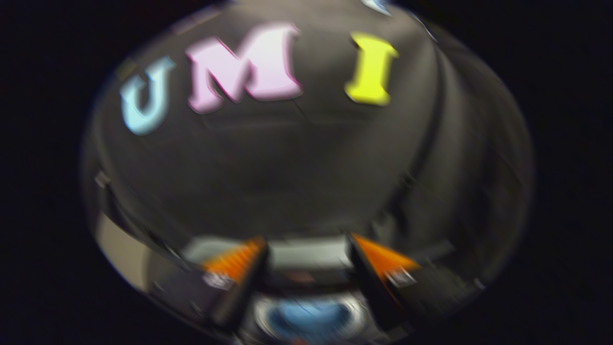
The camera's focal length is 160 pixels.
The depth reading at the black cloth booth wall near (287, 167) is 56.8 cm.
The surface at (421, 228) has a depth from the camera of 60.6 cm.
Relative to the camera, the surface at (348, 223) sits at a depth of 88.8 cm.
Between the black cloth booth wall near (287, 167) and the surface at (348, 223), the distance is 56.9 cm.
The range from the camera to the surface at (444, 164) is 46.7 cm.
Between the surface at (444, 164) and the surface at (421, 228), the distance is 38.1 cm.
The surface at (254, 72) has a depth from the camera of 32.5 cm.
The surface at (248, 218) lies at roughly 72.6 cm from the camera.
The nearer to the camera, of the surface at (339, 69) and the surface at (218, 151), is the surface at (339, 69).
